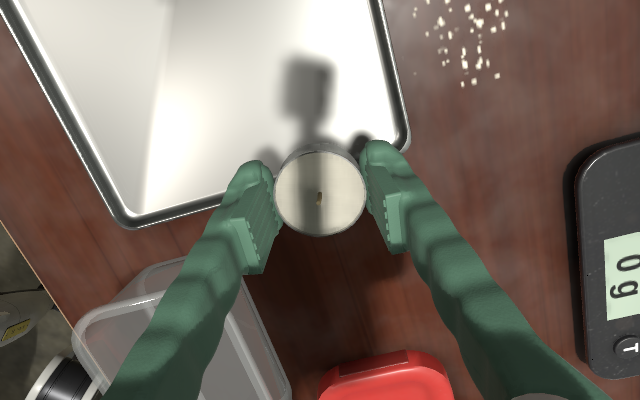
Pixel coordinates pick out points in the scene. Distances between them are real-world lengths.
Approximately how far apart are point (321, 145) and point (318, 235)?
3.8 cm

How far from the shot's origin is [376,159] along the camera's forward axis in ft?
0.513

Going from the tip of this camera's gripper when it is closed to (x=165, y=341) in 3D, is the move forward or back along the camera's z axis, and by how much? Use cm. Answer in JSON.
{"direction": "back", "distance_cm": 7.8}

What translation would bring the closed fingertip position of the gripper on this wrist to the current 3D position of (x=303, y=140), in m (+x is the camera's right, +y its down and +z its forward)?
(-0.009, -0.028, 0.055)

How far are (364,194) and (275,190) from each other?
1.44 inches

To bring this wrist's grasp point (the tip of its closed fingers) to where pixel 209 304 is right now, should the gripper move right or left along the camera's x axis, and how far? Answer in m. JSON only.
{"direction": "left", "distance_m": 0.031}

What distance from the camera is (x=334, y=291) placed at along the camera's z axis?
275 mm

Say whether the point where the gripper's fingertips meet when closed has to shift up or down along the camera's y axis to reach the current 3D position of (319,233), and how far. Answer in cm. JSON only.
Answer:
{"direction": "down", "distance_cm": 2.0}

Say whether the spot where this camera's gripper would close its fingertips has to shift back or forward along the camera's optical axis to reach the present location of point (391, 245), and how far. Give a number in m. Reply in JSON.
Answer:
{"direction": "back", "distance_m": 0.031}

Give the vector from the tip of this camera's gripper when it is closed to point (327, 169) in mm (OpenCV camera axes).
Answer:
(3, -7, -11)

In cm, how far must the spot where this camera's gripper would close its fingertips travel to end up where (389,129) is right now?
7.3

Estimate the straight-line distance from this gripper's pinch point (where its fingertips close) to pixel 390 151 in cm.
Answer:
3.5

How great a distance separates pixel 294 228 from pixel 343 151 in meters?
0.038

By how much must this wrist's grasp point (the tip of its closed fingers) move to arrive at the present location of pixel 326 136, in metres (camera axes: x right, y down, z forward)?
(0.004, -0.030, 0.054)

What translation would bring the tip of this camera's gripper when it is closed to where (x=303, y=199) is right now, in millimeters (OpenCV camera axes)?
(-7, 6, -5)

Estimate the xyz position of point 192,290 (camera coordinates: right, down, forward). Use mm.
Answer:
(-35, 25, 114)

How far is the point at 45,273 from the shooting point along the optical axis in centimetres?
27.2

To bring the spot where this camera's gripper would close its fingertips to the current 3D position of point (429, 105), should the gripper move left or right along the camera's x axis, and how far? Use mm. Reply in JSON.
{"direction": "right", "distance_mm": 60}

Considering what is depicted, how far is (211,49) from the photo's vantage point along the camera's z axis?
0.214m

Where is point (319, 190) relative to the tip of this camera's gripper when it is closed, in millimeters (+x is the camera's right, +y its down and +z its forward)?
(0, 2, -6)
